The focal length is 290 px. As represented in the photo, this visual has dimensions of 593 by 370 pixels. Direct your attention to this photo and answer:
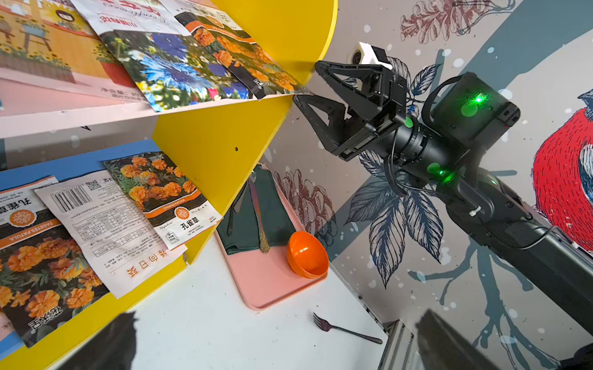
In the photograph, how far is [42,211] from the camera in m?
0.336

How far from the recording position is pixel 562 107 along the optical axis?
54.7 centimetres

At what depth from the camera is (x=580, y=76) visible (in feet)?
1.721

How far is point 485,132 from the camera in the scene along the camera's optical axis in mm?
315

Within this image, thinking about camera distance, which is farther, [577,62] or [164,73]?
[577,62]

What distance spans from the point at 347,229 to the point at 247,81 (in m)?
0.649

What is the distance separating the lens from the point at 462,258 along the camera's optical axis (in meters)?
0.710

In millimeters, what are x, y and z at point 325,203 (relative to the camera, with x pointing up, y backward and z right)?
(-48, -859, 83)

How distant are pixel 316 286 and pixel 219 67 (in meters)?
0.598

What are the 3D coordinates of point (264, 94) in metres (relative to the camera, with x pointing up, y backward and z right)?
(0.081, -0.265, -0.031)

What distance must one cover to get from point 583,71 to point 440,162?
1.365ft

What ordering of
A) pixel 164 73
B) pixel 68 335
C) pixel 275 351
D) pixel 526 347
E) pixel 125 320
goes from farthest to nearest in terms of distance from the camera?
pixel 526 347
pixel 275 351
pixel 68 335
pixel 164 73
pixel 125 320

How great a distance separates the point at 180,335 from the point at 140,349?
6.2 centimetres

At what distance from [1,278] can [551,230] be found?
55.2cm

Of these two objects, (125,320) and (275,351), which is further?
(275,351)

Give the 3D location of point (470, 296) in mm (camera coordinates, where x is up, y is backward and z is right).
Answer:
(-242, -724, 405)

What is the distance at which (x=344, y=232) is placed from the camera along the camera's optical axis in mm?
852

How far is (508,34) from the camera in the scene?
21.77 inches

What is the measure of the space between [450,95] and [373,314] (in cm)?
70.2

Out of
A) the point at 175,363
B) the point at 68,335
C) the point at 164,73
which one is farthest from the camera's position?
the point at 175,363

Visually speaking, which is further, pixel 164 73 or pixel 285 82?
pixel 285 82

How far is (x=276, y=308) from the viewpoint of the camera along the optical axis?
627 millimetres

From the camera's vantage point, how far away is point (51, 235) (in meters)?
0.327
